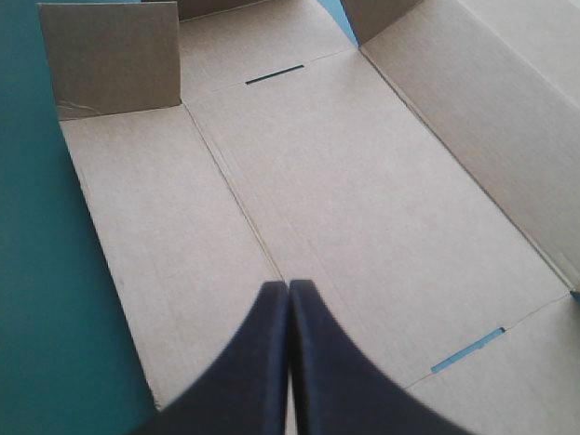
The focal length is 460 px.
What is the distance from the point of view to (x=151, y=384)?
26.0cm

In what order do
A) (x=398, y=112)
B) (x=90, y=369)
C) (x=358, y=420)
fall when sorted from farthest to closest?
(x=398, y=112)
(x=90, y=369)
(x=358, y=420)

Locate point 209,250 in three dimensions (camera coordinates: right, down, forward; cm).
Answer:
(-5.4, 2.2, 30.8)

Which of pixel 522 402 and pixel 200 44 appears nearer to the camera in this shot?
pixel 522 402

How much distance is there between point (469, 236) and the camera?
33.0cm

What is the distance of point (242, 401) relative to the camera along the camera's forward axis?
0.07 m

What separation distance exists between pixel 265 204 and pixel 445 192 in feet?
0.44

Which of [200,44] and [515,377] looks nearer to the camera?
[515,377]

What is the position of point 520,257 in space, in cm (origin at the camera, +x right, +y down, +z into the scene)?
(16.0, 2.7, 32.5)

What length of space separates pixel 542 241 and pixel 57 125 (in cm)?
36.5

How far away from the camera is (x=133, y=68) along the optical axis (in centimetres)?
34.0

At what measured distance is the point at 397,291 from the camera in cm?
30.6

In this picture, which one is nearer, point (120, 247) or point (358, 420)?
point (358, 420)

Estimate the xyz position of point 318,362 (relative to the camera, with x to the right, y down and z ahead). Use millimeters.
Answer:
(5, 25, 80)

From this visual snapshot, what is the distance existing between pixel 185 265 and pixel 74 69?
0.545ft

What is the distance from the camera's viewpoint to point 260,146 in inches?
13.89

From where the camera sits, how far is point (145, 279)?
0.966 feet

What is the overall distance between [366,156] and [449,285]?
11.3cm

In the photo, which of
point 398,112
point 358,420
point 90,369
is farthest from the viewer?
point 398,112

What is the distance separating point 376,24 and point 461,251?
220 millimetres

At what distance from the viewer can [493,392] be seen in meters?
0.28

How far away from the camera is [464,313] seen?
0.994 feet

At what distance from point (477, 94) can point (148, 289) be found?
0.29 meters
